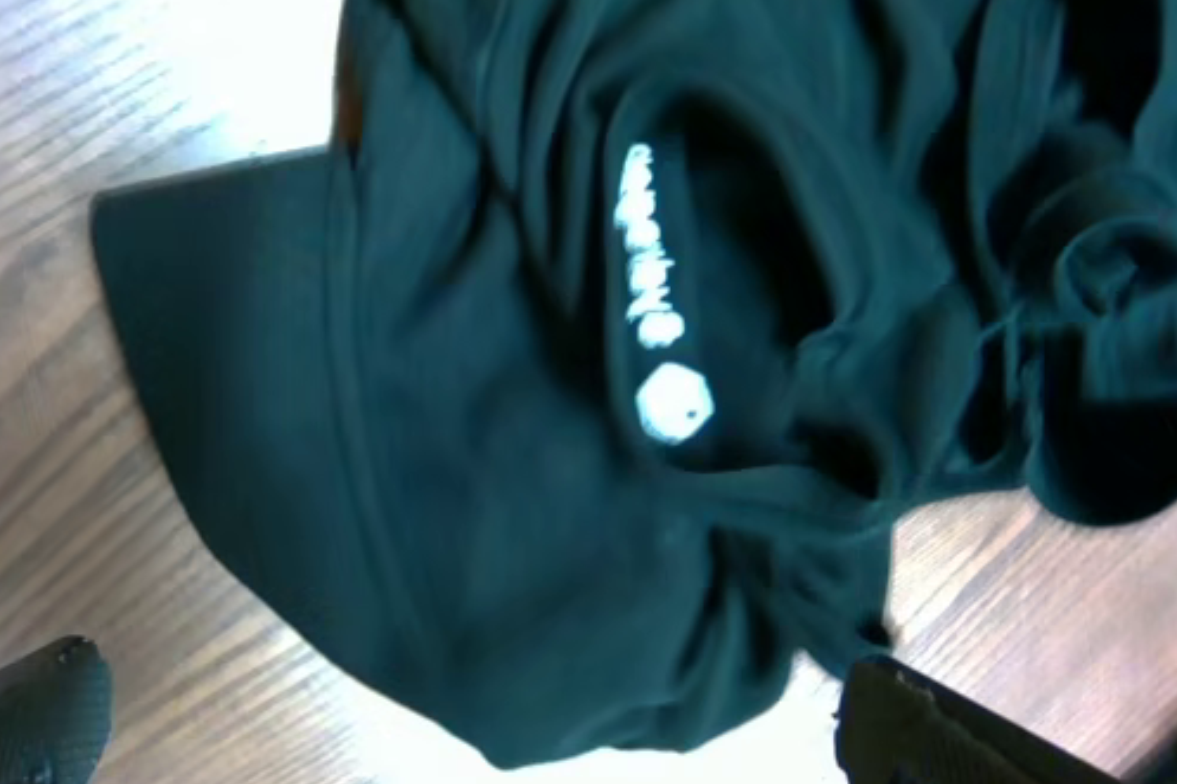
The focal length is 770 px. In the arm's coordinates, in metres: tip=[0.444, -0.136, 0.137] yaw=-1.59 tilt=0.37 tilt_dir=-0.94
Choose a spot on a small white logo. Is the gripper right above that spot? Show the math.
Small white logo: pixel (673, 399)
Spot straight below the gripper: (350, 447)
Offset right in the image ~ 0.084 m
Offset up in the image ~ 0.011 m
Image right, in the arm's axes = (cos(yaw), sin(yaw)) = (cos(-1.59), sin(-1.59)) = (-0.019, -1.000)
Image up, in the arm's axes = (-sin(yaw), cos(yaw)) = (1.000, -0.019)
Move = offset right * image right + offset up * image up = 0.084 * (-0.019, -1.000) + 0.011 * (1.000, -0.019) = (0.009, -0.084) m
Goal = tip + move = (0.444, -0.136) + (0.009, -0.084) = (0.453, -0.220) m
Distance to move = sqrt(0.009**2 + (-0.084)**2) = 0.084 m
Lined up (within 0.02 m)? 0.084 >= 0.02, so no
